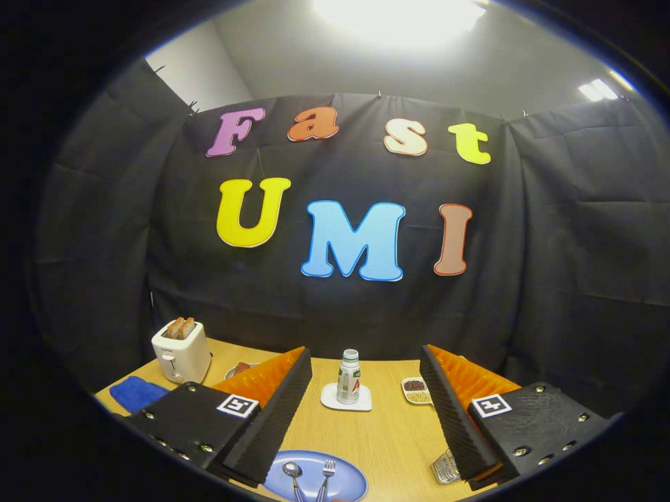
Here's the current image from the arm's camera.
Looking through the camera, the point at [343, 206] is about 82.1 cm away.
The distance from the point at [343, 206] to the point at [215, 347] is 82.4 cm.
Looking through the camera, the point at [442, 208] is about 77.9 cm away.
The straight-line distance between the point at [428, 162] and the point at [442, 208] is 22.4 cm.
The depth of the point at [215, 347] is 76.7 cm.
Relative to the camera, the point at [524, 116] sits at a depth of 68.8 cm.
